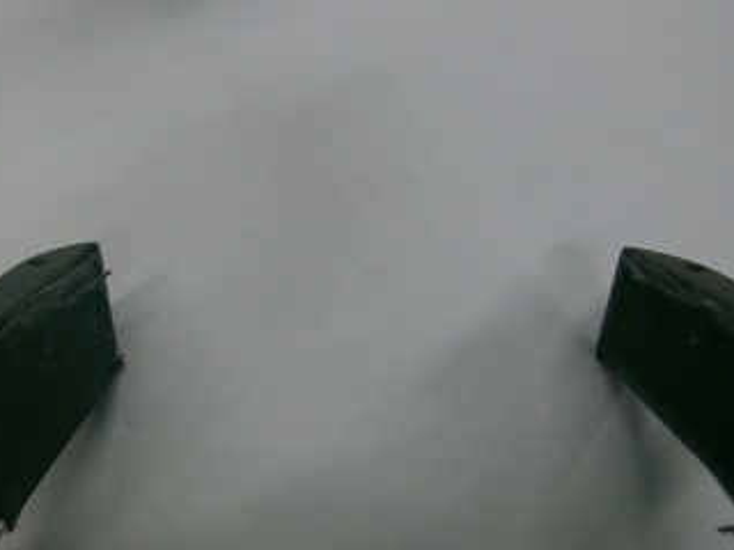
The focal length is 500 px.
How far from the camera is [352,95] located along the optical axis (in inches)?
4.80

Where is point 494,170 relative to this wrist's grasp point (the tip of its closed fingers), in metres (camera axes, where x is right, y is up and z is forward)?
(0.029, 0.032, 0.003)

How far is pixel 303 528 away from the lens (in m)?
0.09

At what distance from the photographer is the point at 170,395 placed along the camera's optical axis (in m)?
0.09

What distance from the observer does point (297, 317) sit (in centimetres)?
9.9

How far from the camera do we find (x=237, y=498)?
0.09m

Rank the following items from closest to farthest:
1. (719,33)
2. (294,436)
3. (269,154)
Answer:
(294,436) → (269,154) → (719,33)

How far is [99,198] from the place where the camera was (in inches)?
4.11

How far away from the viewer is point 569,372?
101 millimetres

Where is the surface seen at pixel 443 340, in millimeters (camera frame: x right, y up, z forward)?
(15, -13, 100)

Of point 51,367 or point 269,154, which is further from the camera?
point 269,154

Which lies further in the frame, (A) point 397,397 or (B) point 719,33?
(B) point 719,33

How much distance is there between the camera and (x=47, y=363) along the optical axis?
6.3cm

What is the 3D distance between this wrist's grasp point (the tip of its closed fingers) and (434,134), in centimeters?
4.4

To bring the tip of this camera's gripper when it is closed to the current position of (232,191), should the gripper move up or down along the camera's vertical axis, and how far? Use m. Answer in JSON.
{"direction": "up", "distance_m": 0.026}

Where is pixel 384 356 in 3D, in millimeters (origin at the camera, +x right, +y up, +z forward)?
(3, -16, 98)

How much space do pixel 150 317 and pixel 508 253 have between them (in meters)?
0.07

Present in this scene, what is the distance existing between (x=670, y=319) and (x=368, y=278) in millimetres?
52

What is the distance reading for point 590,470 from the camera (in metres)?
0.09

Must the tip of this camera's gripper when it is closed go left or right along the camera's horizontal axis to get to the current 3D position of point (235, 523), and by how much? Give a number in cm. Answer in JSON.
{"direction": "left", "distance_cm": 2.2}

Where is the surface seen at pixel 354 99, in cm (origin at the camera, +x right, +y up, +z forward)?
(-0.3, 4.3, 12.2)

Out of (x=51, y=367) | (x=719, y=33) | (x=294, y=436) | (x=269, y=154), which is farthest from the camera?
(x=719, y=33)

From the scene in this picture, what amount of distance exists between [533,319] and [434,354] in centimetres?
2.2

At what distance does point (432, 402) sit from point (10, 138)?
11.1cm

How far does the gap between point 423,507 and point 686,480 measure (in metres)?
0.04

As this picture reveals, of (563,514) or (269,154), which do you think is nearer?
(563,514)
